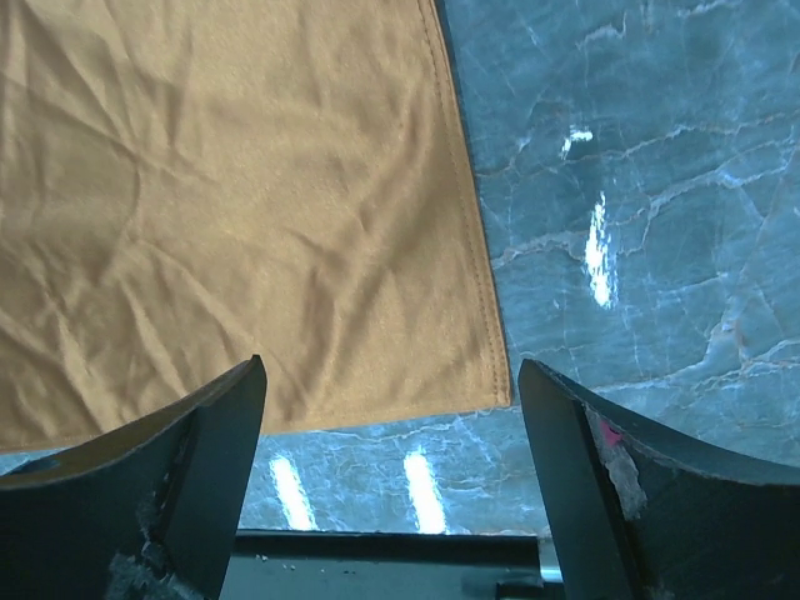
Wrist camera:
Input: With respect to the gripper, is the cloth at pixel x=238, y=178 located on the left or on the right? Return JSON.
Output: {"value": "left"}
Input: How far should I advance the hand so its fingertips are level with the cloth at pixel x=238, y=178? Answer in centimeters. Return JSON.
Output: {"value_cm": 10.3}
